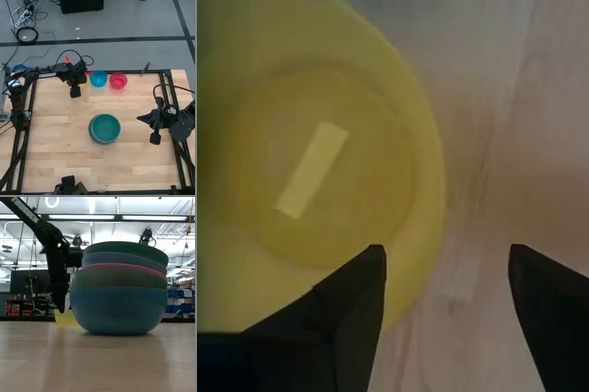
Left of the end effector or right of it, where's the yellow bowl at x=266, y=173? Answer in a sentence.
For alignment with the yellow bowl at x=266, y=173, the direction of travel is left.
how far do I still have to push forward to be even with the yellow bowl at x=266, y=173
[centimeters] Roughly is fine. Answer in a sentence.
To be level with the yellow bowl at x=266, y=173, the gripper must still advance 4 cm.
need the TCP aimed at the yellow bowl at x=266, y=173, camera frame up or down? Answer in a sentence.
In the wrist camera image, pointing straight at the yellow bowl at x=266, y=173 requires the gripper to move up.
